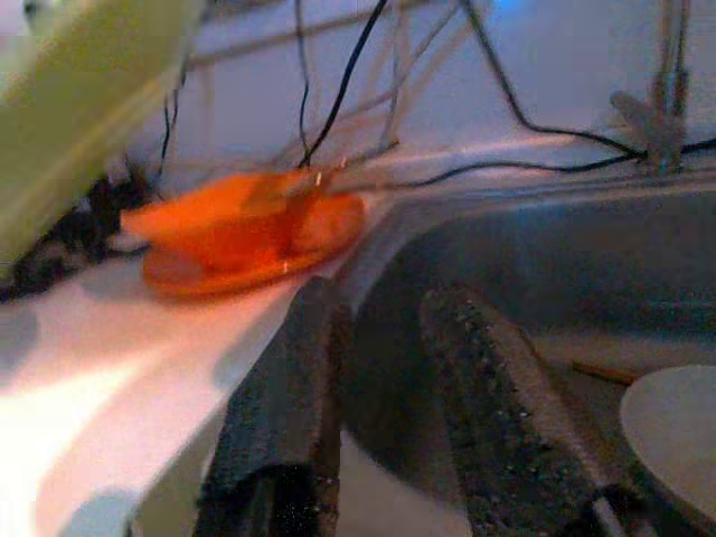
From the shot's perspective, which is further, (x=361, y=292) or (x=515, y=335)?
(x=361, y=292)

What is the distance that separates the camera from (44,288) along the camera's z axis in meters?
0.464

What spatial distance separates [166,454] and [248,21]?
49.0 cm

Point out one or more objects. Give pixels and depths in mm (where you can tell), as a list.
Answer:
- pale round plate [671,431]: 337 mm
- orange bowl [252,229]

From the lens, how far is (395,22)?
0.475 m

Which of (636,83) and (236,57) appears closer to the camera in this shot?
(636,83)

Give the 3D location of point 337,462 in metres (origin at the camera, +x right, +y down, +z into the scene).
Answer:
(-0.003, 0.029, 0.064)

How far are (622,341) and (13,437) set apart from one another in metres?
0.493

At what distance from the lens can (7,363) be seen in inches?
12.86

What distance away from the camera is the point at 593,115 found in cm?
46.1

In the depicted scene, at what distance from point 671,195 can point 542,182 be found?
0.114 meters

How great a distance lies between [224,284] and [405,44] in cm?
32.5

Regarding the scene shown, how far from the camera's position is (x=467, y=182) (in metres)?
0.508

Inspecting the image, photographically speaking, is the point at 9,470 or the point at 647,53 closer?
the point at 9,470

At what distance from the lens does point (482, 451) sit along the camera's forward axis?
0.066 metres

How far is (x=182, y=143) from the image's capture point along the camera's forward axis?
2.120 ft

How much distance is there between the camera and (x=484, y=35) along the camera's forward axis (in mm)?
456

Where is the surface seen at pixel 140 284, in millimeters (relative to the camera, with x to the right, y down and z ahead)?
(-208, 22, 427)
